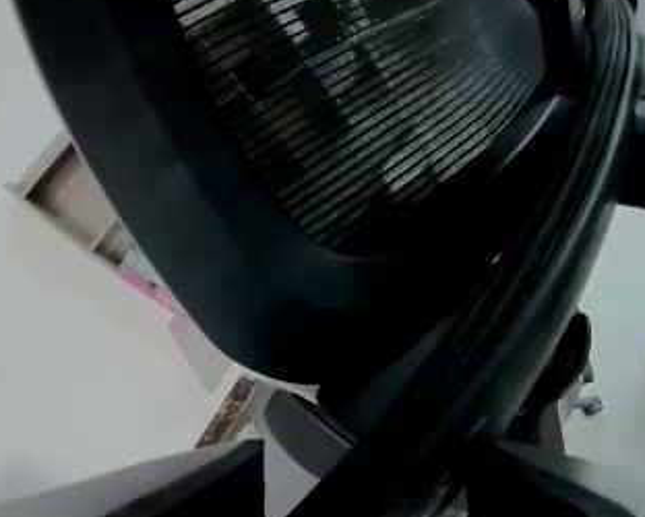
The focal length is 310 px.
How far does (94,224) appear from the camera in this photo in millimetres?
787

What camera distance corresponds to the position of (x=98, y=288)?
817 mm

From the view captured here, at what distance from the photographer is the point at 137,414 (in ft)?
2.966

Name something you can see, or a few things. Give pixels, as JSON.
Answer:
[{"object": "black rim bar", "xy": [534, 245]}]

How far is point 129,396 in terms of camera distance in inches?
34.93

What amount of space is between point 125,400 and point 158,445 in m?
0.223

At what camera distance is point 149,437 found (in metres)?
0.931

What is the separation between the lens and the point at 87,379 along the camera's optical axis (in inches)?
31.81

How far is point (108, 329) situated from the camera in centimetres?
84.3

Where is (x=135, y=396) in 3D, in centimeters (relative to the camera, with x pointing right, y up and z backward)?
(-62.0, -42.7, -90.1)

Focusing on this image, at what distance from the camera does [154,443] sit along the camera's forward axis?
94.1cm

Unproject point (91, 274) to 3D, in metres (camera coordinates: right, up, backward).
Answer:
(-0.652, -0.030, -0.804)
